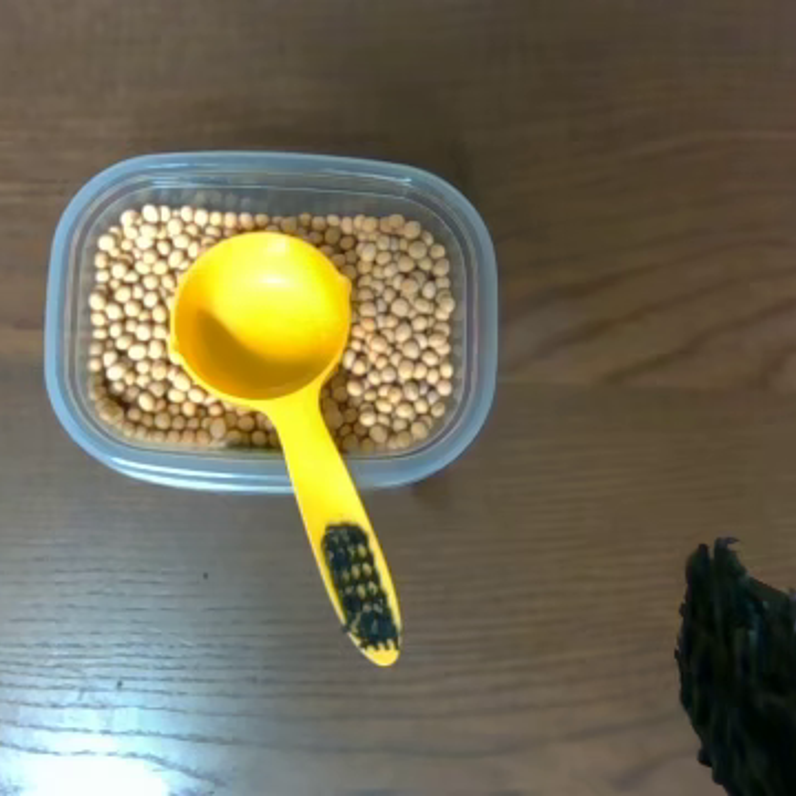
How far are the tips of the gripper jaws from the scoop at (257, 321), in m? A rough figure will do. 0.19 m
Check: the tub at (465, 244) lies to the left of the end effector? nope
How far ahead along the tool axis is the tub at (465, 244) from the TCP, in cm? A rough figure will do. 19 cm
